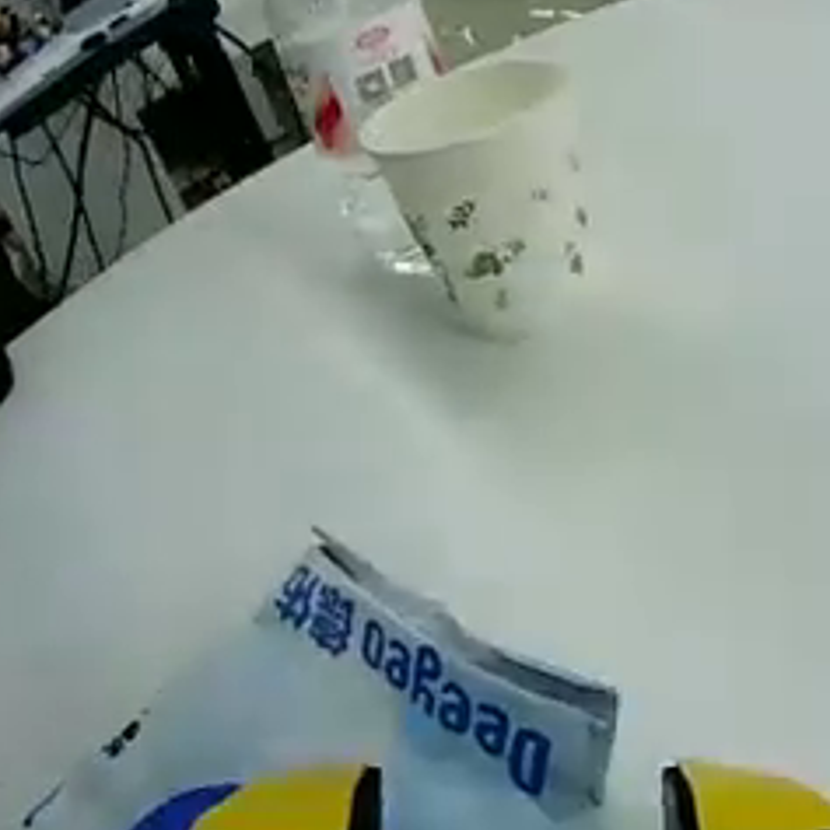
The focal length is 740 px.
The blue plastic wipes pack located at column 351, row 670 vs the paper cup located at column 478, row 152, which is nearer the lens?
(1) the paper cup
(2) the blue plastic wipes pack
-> 2
